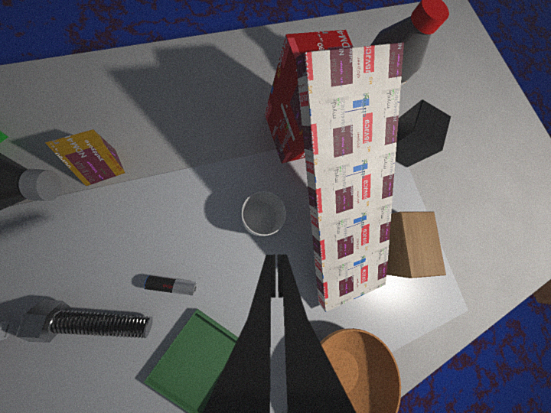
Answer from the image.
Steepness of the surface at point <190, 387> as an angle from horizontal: 0 degrees
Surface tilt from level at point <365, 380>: 27 degrees
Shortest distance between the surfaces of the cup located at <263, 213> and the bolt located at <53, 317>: 12.9 cm
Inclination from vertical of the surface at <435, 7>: 90 degrees
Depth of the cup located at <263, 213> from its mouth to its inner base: 3.6 cm
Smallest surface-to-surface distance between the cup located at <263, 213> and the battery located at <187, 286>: 8.0 cm
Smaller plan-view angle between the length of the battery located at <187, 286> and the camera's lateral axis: 10 degrees
